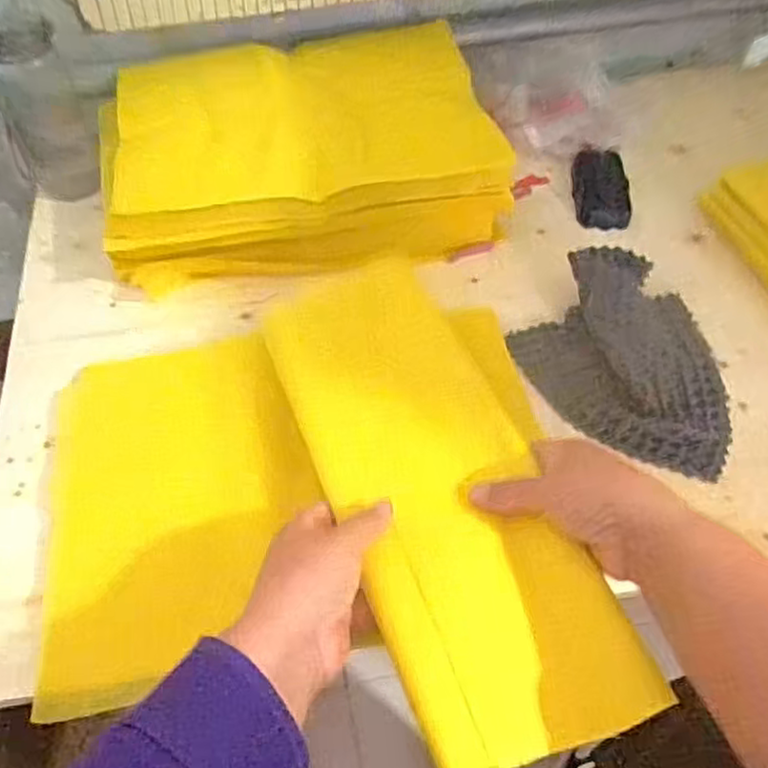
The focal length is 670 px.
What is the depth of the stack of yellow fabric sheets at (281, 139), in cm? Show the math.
Opposite edges: (103, 202), (515, 152)
Real span ≈ 42.0 cm
Span in pixels = √((515 − 103)² + (202 − 152)²) = 415 px
Distance = focal length × real span ÷ span in pixels = 670 × 42.0 ÷ 415 = 67.8 cm
